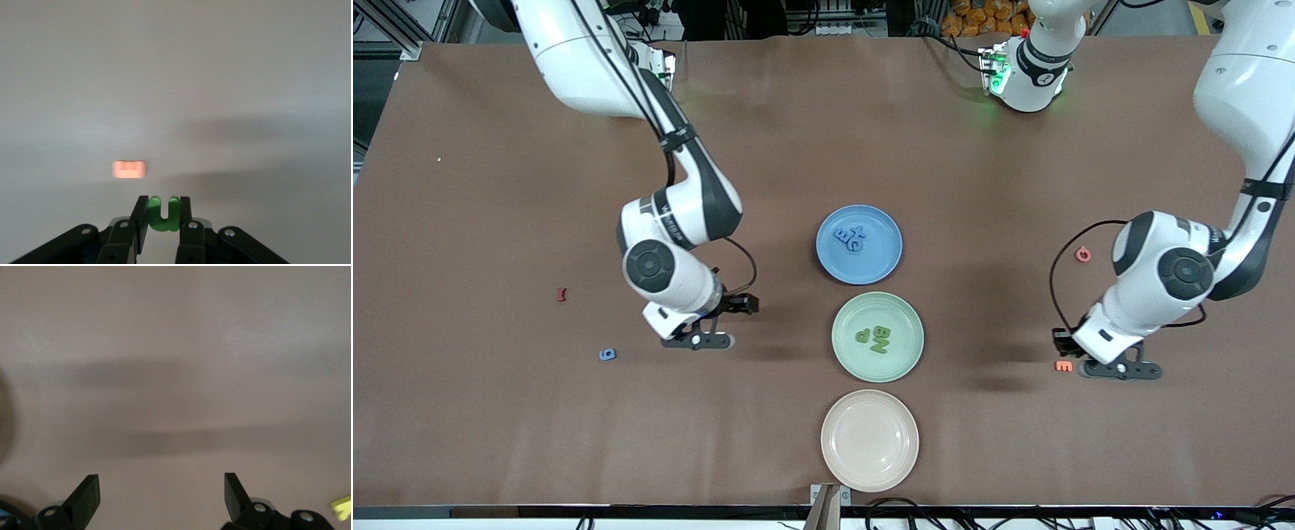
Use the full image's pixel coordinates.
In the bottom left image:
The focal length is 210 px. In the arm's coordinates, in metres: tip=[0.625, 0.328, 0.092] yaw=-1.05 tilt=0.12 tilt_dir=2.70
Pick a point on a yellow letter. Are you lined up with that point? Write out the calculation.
Yellow letter: pixel (341, 506)
Spot straight below the gripper: (174, 434)
Offset right in the image ~ 0.201 m
Offset up in the image ~ -0.089 m
Image right, in the arm's axes = (cos(yaw), sin(yaw)) = (cos(-1.05), sin(-1.05)) = (0.498, -0.867)
Image up, in the arm's axes = (-sin(yaw), cos(yaw)) = (0.867, 0.498)
Move = offset right * image right + offset up * image up = 0.201 * (0.498, -0.867) + (-0.089) * (0.867, 0.498) = (0.023, -0.219) m
New position = tip + move = (0.625, 0.328) + (0.023, -0.219) = (0.648, 0.109) m
Length of the move = sqrt(0.023**2 + (-0.219)**2) = 0.220 m
Lined up (within 0.02 m)? 0.220 >= 0.02, so no
